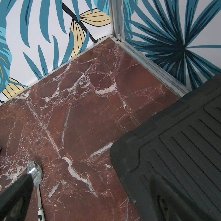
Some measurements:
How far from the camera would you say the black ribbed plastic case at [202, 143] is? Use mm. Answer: 207 millimetres
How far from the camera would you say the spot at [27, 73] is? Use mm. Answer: 416 millimetres
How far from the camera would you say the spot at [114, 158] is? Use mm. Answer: 213 millimetres
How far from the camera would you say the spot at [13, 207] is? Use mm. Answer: 69 millimetres
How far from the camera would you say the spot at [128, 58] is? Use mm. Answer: 410 millimetres
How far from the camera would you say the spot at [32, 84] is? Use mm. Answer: 431 millimetres
